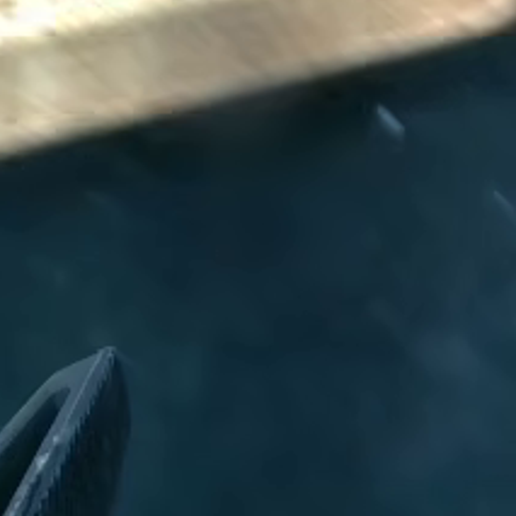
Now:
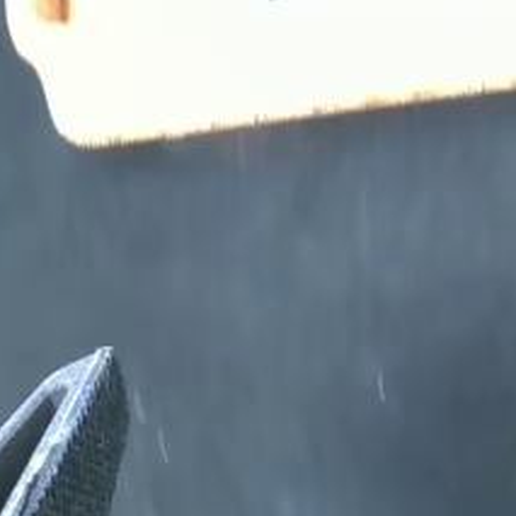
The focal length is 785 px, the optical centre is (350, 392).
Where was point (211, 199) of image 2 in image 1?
out of view
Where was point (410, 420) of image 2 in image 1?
out of view
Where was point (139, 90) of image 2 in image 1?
out of view
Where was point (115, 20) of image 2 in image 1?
out of view
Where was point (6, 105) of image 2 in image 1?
out of view
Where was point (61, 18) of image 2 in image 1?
out of view
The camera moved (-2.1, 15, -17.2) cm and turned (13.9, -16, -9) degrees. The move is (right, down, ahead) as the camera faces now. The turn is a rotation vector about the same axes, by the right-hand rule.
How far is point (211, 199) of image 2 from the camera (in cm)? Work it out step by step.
In image 1: out of view, so can't triangulate
Depth by eye: about 46.6 cm
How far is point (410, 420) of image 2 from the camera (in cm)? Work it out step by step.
In image 1: out of view, so can't triangulate
Depth by eye: about 40.9 cm
